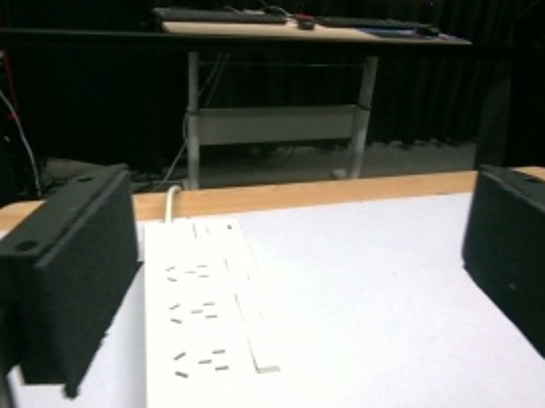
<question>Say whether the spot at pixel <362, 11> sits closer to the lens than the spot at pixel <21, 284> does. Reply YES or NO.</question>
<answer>NO</answer>
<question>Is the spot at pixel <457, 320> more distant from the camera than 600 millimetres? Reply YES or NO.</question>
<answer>NO</answer>
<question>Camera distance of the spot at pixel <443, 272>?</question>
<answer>~404 millimetres</answer>
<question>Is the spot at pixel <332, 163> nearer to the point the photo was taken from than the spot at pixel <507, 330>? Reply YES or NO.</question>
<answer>NO</answer>
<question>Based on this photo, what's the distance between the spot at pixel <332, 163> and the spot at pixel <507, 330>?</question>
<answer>~2031 millimetres</answer>
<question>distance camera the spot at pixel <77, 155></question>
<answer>~1921 millimetres</answer>
